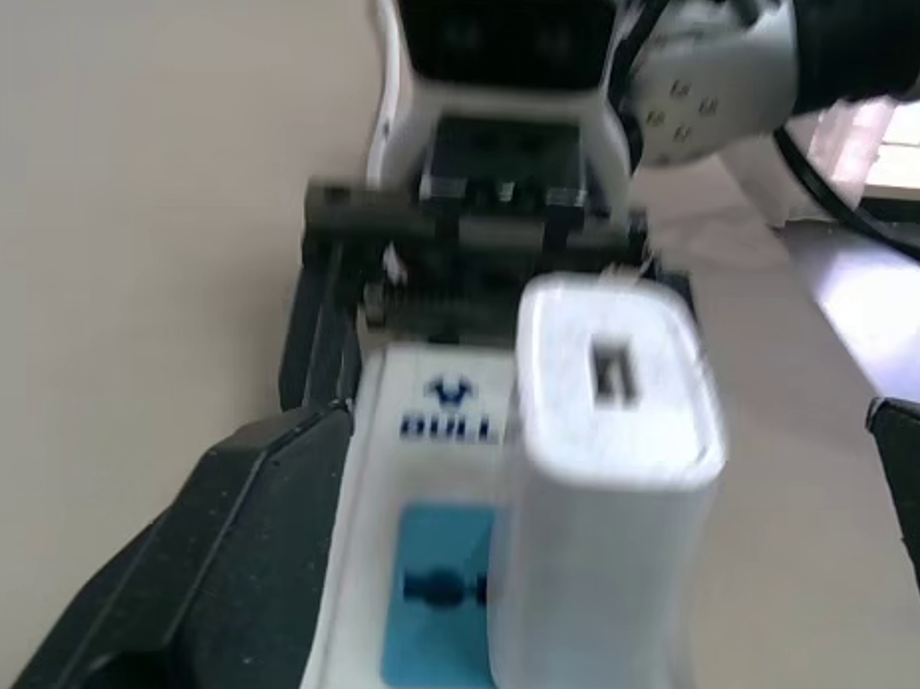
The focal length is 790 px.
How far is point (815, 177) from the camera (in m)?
0.303
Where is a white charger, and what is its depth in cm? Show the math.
Position in the image: (616, 425)
Endpoints: (510, 487), (706, 510)
Size in pixels = √((706 - 510)² + (510 - 487)²) = 197 px
True size ≈ 2.3 cm
Distance = focal length · true size / size in pixels = 790 · 2.3 / 197 = 9.2 cm
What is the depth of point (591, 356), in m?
0.104
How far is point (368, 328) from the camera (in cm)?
20.0
